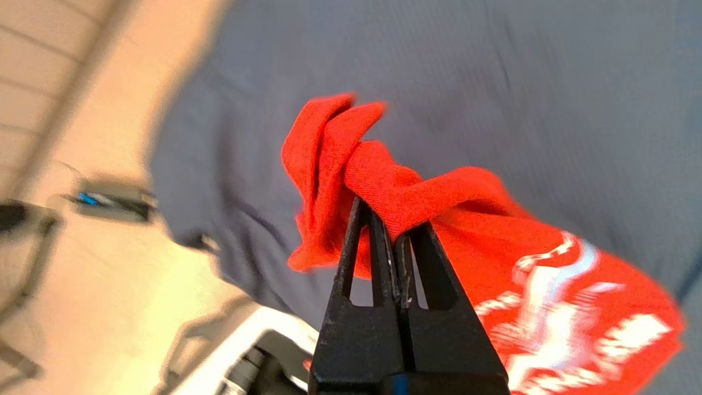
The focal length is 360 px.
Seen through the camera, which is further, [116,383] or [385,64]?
[116,383]

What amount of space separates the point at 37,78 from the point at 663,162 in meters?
1.314

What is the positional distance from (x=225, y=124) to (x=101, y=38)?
0.907 metres

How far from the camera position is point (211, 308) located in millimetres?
1039

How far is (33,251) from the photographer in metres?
1.174

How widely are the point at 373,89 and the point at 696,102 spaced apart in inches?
12.63

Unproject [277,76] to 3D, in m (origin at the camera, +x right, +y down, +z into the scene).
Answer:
(-0.083, -0.134, 0.398)

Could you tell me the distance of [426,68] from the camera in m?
0.383

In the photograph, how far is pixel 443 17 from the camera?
380mm

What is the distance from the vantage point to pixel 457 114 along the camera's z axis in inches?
14.90

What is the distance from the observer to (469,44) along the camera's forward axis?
377 mm

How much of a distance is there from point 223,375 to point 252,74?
0.659 metres

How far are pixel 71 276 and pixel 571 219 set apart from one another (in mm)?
1396

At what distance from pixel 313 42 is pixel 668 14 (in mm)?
360

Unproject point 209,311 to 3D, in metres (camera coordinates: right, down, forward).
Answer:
(-0.416, 0.335, 1.042)

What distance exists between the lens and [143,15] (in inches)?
39.47

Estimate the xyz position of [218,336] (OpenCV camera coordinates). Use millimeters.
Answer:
(-299, 314, 802)

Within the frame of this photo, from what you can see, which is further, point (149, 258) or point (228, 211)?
point (149, 258)

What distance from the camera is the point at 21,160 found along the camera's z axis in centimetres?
102.4

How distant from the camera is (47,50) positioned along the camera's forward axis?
0.917m

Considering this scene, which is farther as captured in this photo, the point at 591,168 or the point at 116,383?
the point at 116,383
